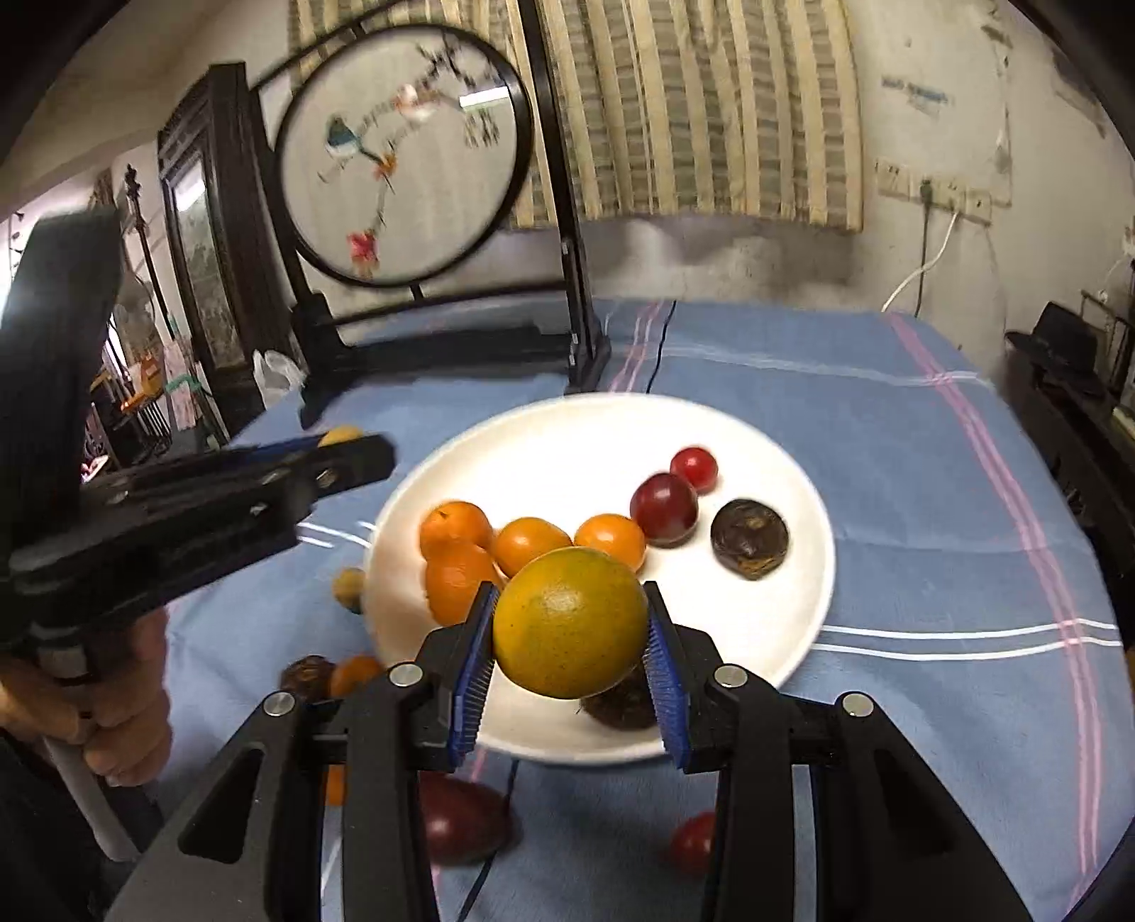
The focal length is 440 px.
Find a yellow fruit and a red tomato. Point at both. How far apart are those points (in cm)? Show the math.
Yellow fruit: pixel (569, 622), depth ≈ 9.2 cm
Red tomato: pixel (695, 465), depth ≈ 25.8 cm
Difference across the image ≈ 8.6 cm
Depth difference = 25.8 - 9.2 = 16.6 cm
Total distance = sqrt(difference across the image^2 + depth difference^2) = sqrt(8.6^2 + 16.6^2) = 18.7 cm
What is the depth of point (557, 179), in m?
0.301
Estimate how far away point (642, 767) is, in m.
0.155
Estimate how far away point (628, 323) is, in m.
0.507
